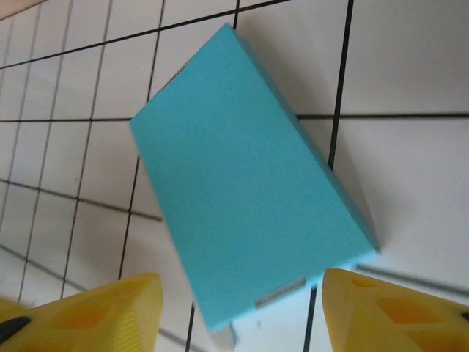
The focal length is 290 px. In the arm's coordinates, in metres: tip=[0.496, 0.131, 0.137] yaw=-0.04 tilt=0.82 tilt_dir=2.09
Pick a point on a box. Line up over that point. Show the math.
Box: pixel (249, 183)
Where the gripper would land: (317, 263)
Gap right in the image ~ -0.043 m
Gap up in the image ~ 0.052 m
Image right, in the arm's axes = (cos(yaw), sin(yaw)) = (cos(-0.04), sin(-0.04)) = (0.999, -0.040)
Image up, in the arm's axes = (-sin(yaw), cos(yaw)) = (0.040, 0.999)
Move = gap right * image right + gap up * image up = -0.043 * (0.999, -0.040) + 0.052 * (0.040, 0.999) = (-0.041, 0.054) m
Goal = tip + move = (0.496, 0.131) + (-0.041, 0.054) = (0.455, 0.185) m
Distance to move = sqrt((-0.041)**2 + 0.054**2) = 0.068 m
Lined up to begin with (within 0.02 m)? 0.068 >= 0.02, so no
